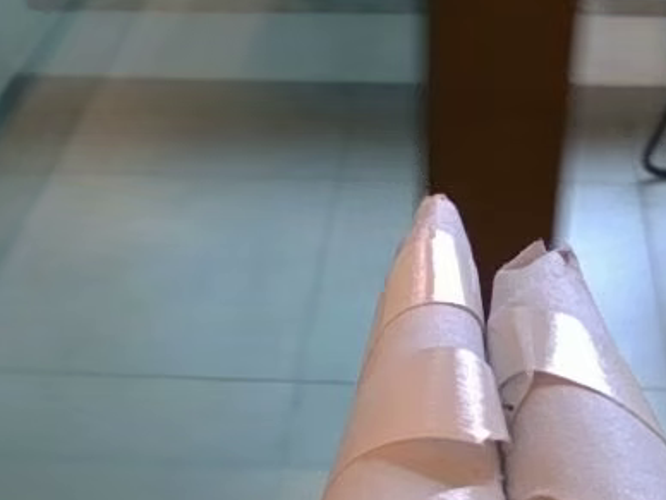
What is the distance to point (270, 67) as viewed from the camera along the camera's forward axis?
25.86 inches

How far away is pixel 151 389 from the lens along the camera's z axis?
82.1cm

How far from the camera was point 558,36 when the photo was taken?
620 millimetres

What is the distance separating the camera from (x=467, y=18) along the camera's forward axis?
61.8cm

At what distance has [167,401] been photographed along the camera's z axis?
0.83 metres

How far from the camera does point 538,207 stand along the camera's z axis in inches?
26.88

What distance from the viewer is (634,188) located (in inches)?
87.11

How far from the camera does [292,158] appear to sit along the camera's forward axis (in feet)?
2.27
